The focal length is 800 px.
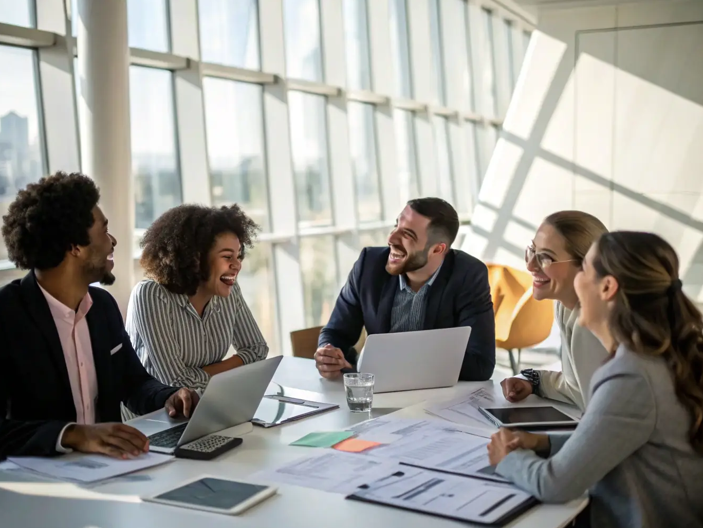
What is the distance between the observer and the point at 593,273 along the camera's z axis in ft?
6.26

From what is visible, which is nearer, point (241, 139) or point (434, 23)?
point (241, 139)

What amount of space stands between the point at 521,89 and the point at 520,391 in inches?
238

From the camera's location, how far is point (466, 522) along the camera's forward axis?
64.2 inches

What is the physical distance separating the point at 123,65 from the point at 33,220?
7.32 feet

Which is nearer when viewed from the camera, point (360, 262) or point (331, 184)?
point (360, 262)

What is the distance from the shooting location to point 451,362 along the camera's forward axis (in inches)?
110

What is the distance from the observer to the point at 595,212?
7.93 meters

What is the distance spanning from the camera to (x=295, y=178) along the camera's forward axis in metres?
7.50

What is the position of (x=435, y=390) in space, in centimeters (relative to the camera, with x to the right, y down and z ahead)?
(29, 44, 281)

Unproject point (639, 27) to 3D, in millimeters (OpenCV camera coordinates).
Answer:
(2719, -2225, 7578)

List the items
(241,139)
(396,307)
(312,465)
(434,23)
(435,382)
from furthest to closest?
(434,23) > (241,139) > (396,307) > (435,382) > (312,465)

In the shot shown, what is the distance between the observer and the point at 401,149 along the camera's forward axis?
30.7ft

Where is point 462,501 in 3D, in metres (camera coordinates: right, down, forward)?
(0.24, 0.51, 1.72)

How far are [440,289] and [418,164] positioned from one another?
6363mm

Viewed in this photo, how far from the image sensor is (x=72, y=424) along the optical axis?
2.12 meters

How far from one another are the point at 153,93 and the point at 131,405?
11.8 ft

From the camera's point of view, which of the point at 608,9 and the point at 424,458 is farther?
the point at 608,9

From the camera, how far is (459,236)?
398 inches

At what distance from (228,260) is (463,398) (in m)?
1.16

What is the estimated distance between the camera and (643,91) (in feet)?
25.1

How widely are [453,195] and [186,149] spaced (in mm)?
5435

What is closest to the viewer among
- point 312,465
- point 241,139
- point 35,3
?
point 312,465
